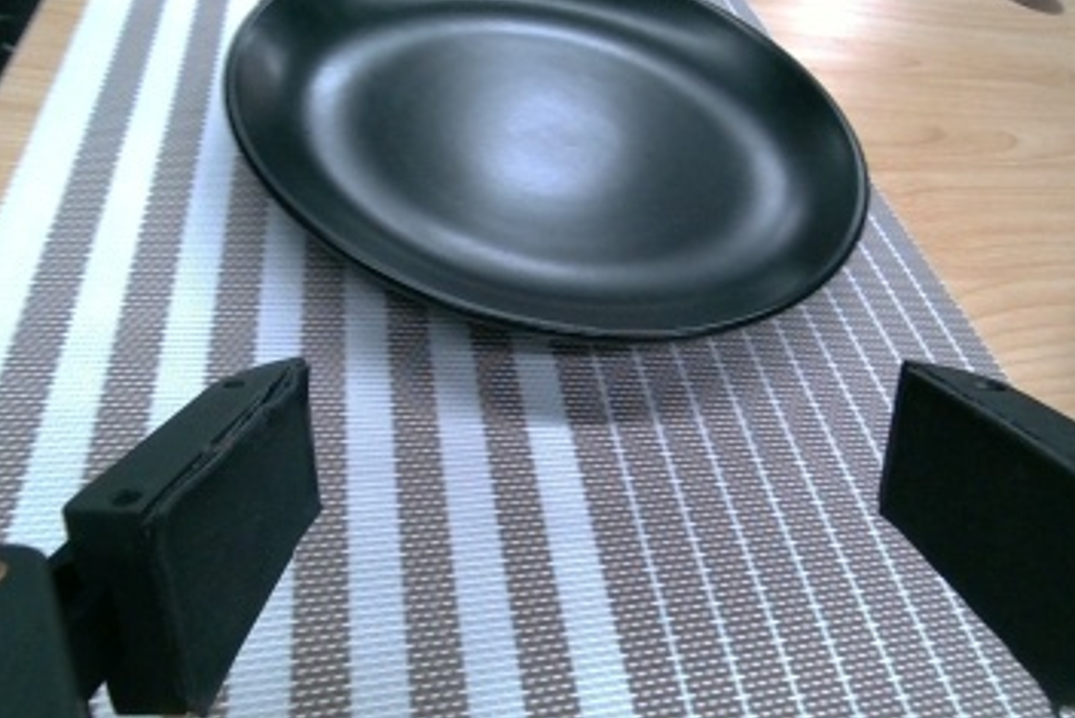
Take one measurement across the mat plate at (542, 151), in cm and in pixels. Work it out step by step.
True span ≈ 19.2 cm
Opposite edges: (251, 163), (862, 163)
Span in pixels = 862 − 251 = 611 px
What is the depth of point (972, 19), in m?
0.399
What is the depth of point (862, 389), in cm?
20.2
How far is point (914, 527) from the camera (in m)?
0.087
